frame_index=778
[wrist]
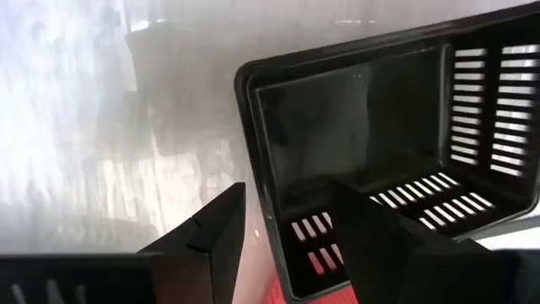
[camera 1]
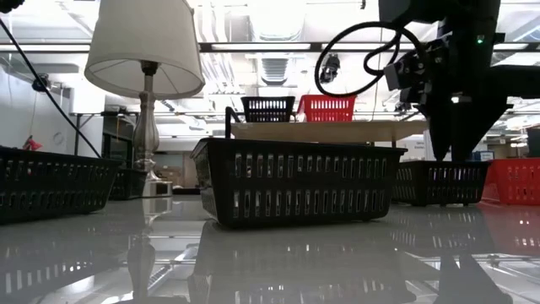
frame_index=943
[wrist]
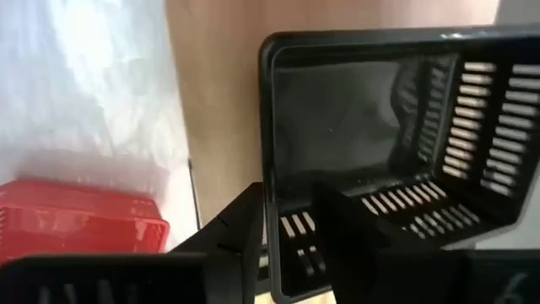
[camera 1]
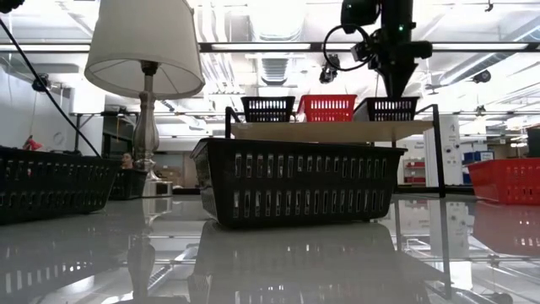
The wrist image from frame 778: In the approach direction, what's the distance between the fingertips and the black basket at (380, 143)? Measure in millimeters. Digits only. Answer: 69
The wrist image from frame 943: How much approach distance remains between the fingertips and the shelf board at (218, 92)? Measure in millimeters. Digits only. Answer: 44
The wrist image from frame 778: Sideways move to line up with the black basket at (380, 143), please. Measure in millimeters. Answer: right by 60
